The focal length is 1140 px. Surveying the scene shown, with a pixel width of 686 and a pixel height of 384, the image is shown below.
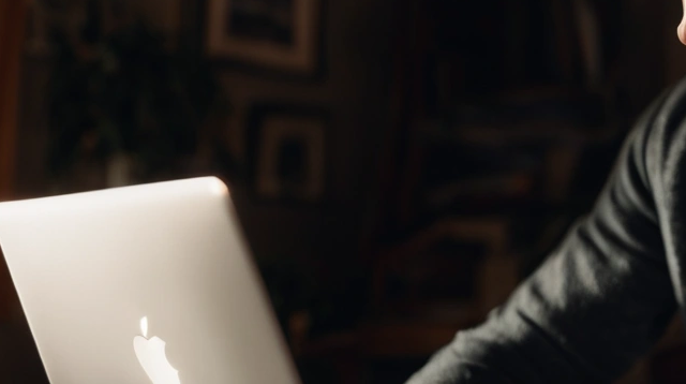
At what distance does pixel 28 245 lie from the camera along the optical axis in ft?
2.90

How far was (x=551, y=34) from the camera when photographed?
10.3ft

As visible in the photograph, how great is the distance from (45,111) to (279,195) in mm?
696

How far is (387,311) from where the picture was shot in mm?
3173

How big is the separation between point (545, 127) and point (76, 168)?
3.98ft

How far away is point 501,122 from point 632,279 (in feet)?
5.43

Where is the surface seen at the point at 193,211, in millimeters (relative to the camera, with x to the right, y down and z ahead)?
(-85, 11, 673)

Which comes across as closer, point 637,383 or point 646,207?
point 646,207

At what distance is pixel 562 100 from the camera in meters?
2.95

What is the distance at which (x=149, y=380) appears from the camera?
788mm

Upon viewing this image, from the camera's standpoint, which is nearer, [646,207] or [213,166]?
[646,207]

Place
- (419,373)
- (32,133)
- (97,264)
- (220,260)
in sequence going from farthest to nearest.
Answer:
(32,133) > (419,373) > (97,264) > (220,260)

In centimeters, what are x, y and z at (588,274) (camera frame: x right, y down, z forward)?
(32, 11, 148)

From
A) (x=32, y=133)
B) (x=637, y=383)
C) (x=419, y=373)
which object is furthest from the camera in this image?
(x=32, y=133)

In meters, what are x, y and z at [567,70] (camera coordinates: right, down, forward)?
(0.62, -0.34, 3.09)

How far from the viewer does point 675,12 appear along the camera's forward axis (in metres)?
3.00

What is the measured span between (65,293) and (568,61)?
241 cm

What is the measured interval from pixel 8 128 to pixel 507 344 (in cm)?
176

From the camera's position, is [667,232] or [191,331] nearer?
[191,331]

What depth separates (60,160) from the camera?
2.78m

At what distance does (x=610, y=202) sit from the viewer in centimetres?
155

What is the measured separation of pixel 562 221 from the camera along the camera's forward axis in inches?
109

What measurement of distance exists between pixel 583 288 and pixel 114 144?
152 centimetres
